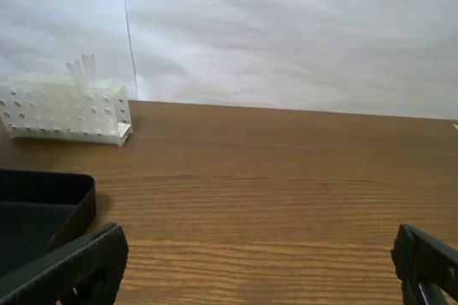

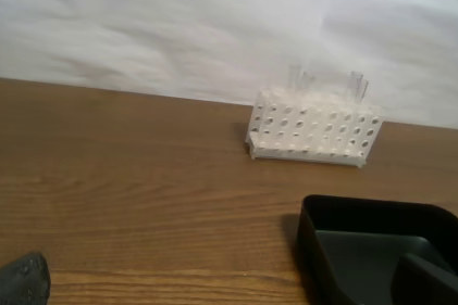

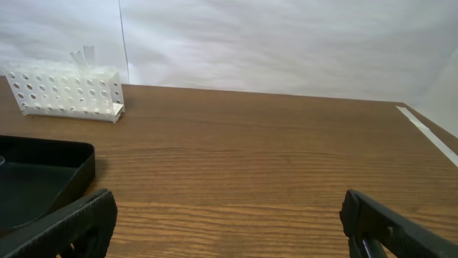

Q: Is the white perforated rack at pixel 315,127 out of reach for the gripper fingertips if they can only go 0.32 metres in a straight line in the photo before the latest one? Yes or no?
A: Yes.
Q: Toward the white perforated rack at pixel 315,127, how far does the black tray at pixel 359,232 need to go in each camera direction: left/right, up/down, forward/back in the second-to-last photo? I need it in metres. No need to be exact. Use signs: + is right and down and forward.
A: -0.03, -0.13, 0.08
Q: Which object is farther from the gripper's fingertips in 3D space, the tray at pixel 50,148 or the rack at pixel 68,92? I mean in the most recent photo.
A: rack
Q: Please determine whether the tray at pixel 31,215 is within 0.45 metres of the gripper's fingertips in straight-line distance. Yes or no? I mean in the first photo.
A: Yes.
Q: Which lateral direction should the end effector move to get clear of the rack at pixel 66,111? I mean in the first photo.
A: right
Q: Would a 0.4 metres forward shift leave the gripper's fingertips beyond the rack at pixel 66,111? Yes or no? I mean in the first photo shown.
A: Yes.
